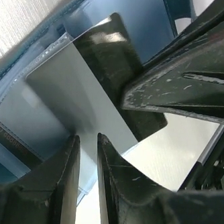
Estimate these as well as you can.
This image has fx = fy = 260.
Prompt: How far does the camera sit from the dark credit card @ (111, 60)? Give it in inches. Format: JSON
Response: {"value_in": 5.3}

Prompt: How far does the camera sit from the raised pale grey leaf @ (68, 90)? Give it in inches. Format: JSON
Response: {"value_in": 5.1}

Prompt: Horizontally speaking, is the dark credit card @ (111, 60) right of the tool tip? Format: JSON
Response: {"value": true}

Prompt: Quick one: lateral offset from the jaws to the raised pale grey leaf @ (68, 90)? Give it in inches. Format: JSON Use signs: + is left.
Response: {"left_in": 0.4}

